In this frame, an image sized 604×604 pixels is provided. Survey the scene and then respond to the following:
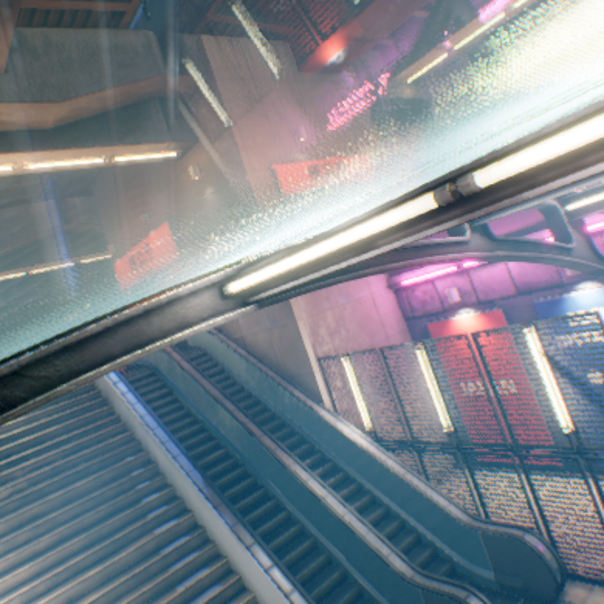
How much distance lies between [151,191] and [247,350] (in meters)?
7.73

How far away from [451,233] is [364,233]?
13.4ft

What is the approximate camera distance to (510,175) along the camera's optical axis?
7.09 feet

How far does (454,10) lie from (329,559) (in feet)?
58.1

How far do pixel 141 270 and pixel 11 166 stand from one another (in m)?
8.63

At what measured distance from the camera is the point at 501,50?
103 ft

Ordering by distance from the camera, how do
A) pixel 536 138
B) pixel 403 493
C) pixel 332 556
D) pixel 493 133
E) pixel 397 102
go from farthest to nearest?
pixel 493 133 → pixel 397 102 → pixel 403 493 → pixel 332 556 → pixel 536 138

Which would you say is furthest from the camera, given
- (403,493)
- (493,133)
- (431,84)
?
(493,133)

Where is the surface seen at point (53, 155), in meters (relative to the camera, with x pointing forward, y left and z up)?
(12.81, 6.80, 4.02)

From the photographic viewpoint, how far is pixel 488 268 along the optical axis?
14.0 metres

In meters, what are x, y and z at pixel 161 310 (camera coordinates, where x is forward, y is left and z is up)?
(3.80, 1.08, -0.05)

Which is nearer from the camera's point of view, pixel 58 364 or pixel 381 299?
pixel 58 364

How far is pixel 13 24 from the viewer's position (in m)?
9.34

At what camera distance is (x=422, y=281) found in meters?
15.8

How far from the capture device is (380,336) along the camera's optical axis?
15963 millimetres

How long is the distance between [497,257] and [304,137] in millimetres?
9797

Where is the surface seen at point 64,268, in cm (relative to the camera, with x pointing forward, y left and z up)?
(4148, 2043, 299)

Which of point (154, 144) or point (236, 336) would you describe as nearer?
point (154, 144)

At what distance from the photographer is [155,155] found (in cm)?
1513

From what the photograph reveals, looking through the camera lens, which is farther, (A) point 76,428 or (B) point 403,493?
(A) point 76,428

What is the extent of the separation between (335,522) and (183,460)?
140 inches

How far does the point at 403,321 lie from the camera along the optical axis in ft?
55.0

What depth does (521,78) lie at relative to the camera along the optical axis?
3101cm
